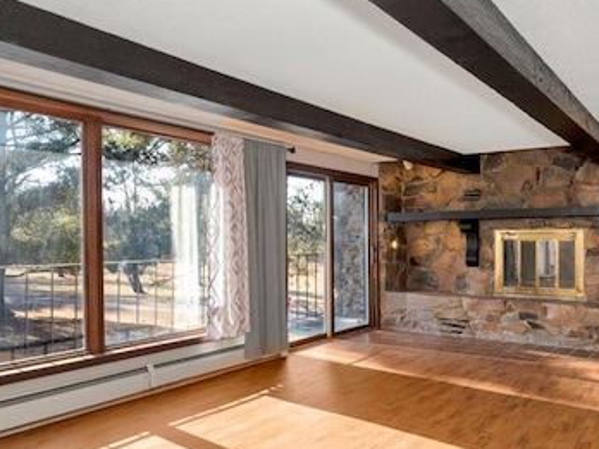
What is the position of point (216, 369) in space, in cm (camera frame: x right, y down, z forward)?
(-75, 138, 521)

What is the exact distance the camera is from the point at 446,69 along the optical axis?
3147 mm

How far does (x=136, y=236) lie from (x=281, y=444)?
2288mm

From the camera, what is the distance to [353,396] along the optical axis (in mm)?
4268

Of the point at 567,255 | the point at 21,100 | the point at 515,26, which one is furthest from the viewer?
the point at 567,255

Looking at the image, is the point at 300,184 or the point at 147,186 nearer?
the point at 147,186

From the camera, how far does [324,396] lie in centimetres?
432

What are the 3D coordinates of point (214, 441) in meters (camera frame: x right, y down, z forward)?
(-0.52, 1.38, 3.49)

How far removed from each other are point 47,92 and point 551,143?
470 cm

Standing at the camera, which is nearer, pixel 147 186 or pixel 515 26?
pixel 515 26

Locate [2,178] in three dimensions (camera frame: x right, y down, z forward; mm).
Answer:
(-1965, -307, 4062)

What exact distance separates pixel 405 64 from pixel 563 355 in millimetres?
3836

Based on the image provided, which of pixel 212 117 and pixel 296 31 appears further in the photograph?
pixel 212 117

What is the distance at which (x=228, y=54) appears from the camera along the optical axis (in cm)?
306

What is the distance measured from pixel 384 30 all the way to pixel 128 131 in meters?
2.81

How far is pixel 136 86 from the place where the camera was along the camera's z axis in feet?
10.3

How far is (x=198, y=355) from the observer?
16.6 ft

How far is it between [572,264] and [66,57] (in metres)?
5.57

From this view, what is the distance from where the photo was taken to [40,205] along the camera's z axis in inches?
167

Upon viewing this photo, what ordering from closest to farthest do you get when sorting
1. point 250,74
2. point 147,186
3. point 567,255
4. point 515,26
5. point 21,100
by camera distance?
point 515,26 → point 250,74 → point 21,100 → point 147,186 → point 567,255

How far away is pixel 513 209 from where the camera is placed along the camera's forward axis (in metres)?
6.28

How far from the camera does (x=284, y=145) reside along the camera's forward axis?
5.85 metres

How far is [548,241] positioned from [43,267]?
5.27m
